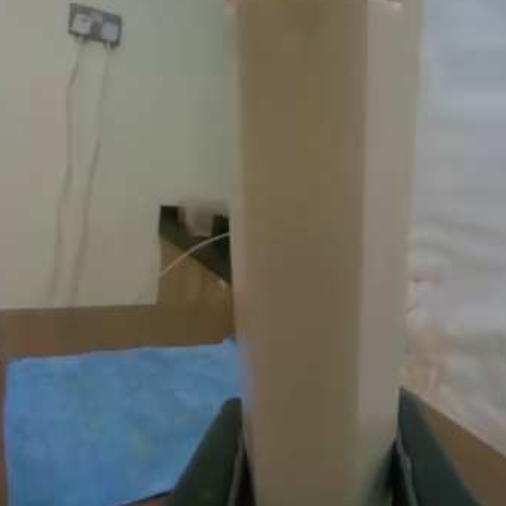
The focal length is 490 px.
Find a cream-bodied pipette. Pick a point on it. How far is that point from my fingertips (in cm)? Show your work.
Where the fingertips would meet: pixel (318, 403), depth: about 9.9 cm
Cream-bodied pipette: pixel (306, 237), depth: about 6.1 cm
Ahead = object depth - fingertip depth = 6.1 - 9.9 = -3.8 cm
Right of the fingertips: about -0.2 cm
Down from the fingertips: about -3.2 cm
Total distance = sqrt(ahead^2 + right^2 + down^2) = sqrt((-3.8)^2 + (-0.2)^2 + (-3.2)^2) = 5.0 cm
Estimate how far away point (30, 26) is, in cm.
144.9
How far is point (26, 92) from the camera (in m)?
1.49
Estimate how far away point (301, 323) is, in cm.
6.4
